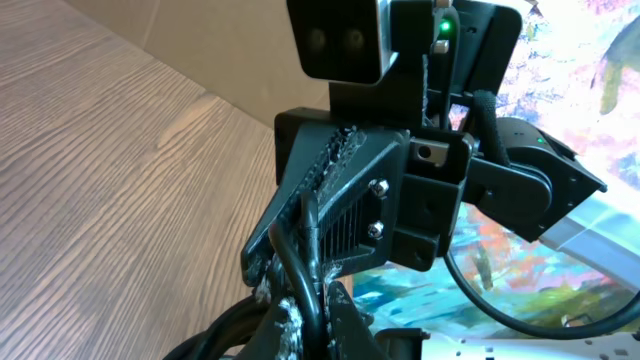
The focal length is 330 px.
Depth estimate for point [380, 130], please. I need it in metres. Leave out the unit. 0.148
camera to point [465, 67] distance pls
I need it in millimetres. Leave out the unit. 203
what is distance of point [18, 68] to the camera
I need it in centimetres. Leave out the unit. 48.9
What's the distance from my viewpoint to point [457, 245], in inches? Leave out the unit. 40.7
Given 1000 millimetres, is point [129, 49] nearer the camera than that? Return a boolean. True
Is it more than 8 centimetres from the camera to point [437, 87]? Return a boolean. True
